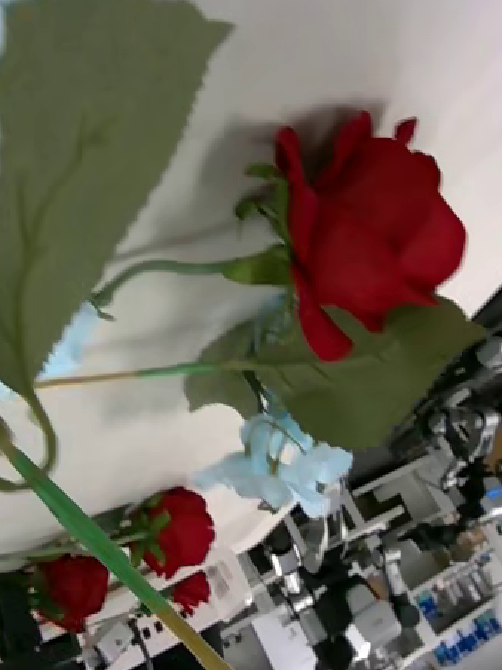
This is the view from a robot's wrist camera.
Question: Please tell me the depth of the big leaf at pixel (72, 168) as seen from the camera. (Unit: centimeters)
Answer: Its depth is about 14.8 centimetres.

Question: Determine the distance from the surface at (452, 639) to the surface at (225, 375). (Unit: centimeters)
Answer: It comes to 681.5 centimetres.

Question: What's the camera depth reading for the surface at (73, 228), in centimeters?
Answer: Approximately 15.7 centimetres.

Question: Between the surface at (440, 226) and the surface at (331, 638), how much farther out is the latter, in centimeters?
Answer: The surface at (331, 638) sits 208.1 centimetres further back.

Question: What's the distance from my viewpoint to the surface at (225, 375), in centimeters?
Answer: It's 34.5 centimetres away.

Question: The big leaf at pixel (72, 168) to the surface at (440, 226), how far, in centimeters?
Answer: Looks like 13.6 centimetres.

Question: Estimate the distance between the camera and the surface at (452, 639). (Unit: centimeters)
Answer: About 595.5 centimetres.

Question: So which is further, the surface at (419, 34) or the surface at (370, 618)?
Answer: The surface at (370, 618).

